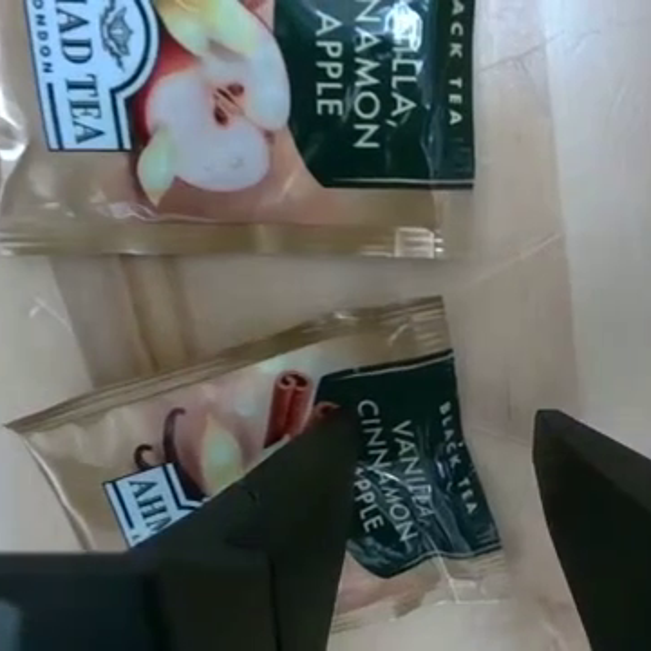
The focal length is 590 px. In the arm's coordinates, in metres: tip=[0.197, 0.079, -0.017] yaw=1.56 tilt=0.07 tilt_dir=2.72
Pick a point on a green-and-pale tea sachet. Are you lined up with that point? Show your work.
Green-and-pale tea sachet: pixel (411, 474)
Spot straight below the gripper: (444, 427)
Offset right in the image ≈ -0.006 m
Offset up in the image ≈ -0.006 m
Image right, in the arm's axes = (cos(yaw), sin(yaw)) = (cos(1.56), sin(1.56)) = (0.011, 1.000)
Image up, in the arm's axes = (-sin(yaw), cos(yaw)) = (-1.000, 0.011)
Move = offset right × image right + offset up × image up = -0.006 × (0.011, 1.000) + (-0.006) × (-1.000, 0.011) = (0.006, -0.006) m
Target = tip + move = (0.197, 0.079) + (0.006, -0.006) = (0.203, 0.073) m
Length of the move = √(0.006² + (-0.006)²) = 0.008 m
Lined up (within 0.02 m)? 0.008 < 0.02, so yes
